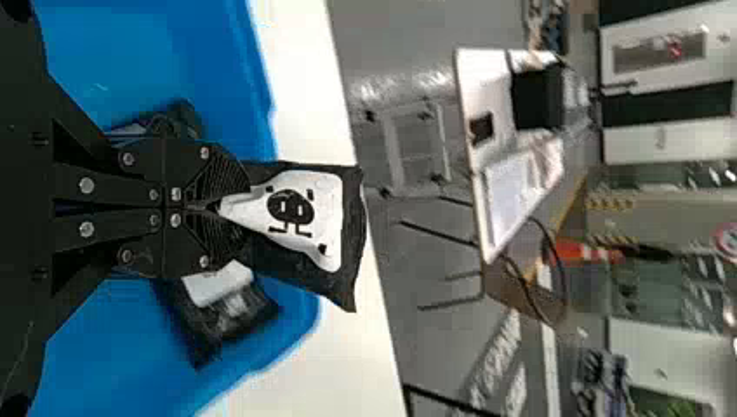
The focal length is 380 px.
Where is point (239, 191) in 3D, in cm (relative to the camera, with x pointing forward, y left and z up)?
(17.2, 5.9, 0.7)

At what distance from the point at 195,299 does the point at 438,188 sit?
973 mm

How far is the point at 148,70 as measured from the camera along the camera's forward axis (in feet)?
0.999

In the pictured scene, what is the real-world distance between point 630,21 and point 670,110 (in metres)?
2.001

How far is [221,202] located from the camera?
0.545 feet

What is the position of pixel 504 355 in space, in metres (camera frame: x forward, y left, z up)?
(3.447, -1.252, -1.368)

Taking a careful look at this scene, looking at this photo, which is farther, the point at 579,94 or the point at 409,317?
the point at 409,317

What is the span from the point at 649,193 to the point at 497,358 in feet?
18.473

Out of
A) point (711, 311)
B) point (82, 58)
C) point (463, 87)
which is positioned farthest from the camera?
point (711, 311)

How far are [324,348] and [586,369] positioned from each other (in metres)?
8.472

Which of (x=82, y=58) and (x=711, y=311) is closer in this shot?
(x=82, y=58)

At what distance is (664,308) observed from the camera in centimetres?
847.7

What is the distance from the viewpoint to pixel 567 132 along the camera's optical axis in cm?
100.2

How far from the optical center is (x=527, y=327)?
4071 mm

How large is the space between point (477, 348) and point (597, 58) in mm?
7809

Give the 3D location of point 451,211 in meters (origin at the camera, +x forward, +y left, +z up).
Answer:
(2.512, -0.547, -0.027)

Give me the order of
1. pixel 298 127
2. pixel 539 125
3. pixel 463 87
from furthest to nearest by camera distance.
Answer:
pixel 539 125, pixel 463 87, pixel 298 127

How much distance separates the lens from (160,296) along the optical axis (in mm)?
308

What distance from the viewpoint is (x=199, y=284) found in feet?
0.990

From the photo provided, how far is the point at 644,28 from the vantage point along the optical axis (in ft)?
23.923

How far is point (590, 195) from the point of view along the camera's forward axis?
7314 mm

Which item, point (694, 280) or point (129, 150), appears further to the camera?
point (694, 280)

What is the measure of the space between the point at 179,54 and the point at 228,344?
25.0 centimetres
